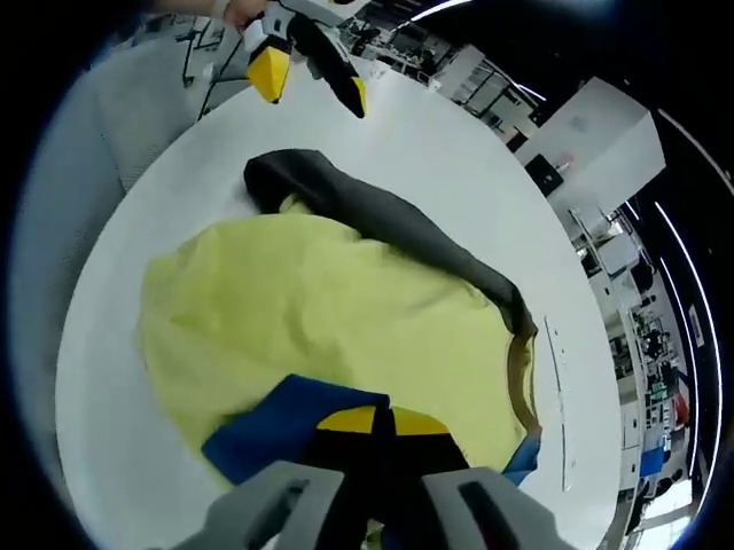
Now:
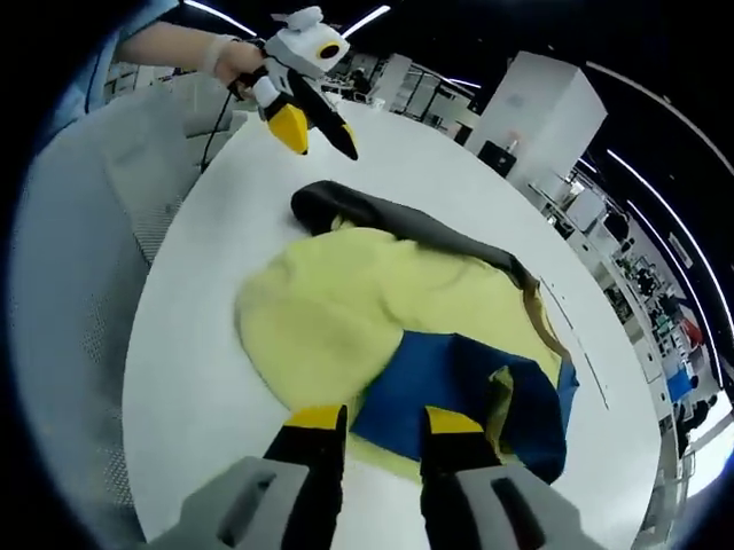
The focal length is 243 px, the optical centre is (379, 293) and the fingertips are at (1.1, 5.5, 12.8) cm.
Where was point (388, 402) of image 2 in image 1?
[241, 443]
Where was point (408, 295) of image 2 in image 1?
[343, 314]
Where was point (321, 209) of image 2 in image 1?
[273, 184]
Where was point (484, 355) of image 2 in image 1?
[389, 419]
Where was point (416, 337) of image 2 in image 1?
[301, 385]
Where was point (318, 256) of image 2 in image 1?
[236, 244]
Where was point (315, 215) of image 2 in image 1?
[265, 191]
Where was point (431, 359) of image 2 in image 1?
[313, 413]
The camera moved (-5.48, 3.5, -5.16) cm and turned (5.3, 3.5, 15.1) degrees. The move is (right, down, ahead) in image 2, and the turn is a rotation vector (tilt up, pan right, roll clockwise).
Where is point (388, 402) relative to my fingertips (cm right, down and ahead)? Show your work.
Same point in image 1: (241, 443)
Lens distortion: too large to triangulate
Estimated depth ≈ 13.7 cm
Right of the camera ≈ 0.6 cm
Down from the camera ≈ 6.6 cm
Offset = (right, down, depth) - fingertips = (0.6, 6.6, 13.7) - (1.1, 5.5, 12.8) = (-0.5, 1.1, 0.9) cm
Between the fingers? maybe
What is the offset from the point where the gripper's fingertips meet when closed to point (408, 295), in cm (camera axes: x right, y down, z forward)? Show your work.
Same point in image 1: (343, 314)
Lens distortion: small
With the camera's turn undone = (343, 314) rotated by (-5.3, -3.5, -15.1) degrees = (337, 348)
Shift in x = 337 - 408 = -71 px
Pixels from centre = 337 - 379 = -42 px
Depth = (focal length · move right - pixels from centre · move ahead) / shift = (243 · (-5.48) - (-42) · (-5.16)) / (-71) = (-1331.64 - 216.72) / (-71) = -1548.36 / (-71) = 21.8 cm
Right of the camera = (x - centre x) · depth / focal length = (408 - 379) · 21.8 / 243 = 2.6 cm
Down from the camera = (y - centre y) · depth / focal length = (295 - 293) · 21.8 / 243 = 0.2 cm
Offset = (right, down, depth) - fingertips = (2.6, 0.2, 21.8) - (1.1, 5.5, 12.8) = (1.5, -5.3, 9.0) cm
Between the fingers? no
